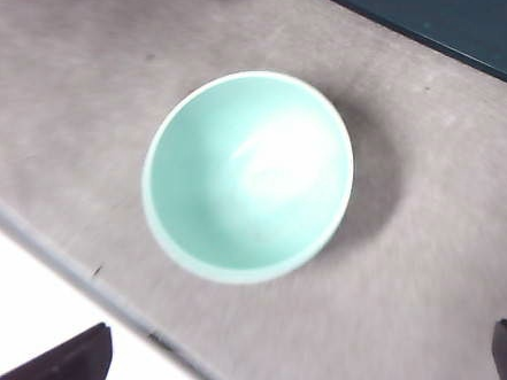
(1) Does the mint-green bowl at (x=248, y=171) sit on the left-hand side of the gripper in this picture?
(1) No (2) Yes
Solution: (2) Yes
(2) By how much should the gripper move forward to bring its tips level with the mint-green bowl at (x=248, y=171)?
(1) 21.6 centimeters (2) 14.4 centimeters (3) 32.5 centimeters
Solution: (1) 21.6 centimeters
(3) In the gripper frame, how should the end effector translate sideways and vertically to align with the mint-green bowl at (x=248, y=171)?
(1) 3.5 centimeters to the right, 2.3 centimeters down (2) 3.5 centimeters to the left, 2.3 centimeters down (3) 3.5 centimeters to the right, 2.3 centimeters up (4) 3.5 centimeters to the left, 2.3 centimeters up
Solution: (2) 3.5 centimeters to the left, 2.3 centimeters down
